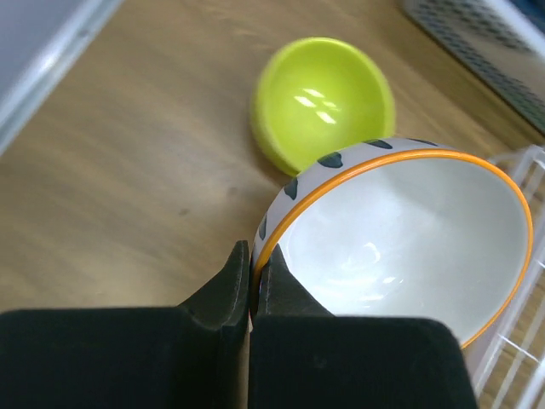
Please estimate how far the lime bowl near x=324, y=98 lies from the white bowl near x=400, y=239. Use centimeters. -> 16.2 centimeters
depth check: the white bowl near x=400, y=239 beyond the lime bowl near x=324, y=98? Yes or no? -> No
Which sits further from the lens, point x=439, y=212 or point x=162, y=281? -> Point x=162, y=281
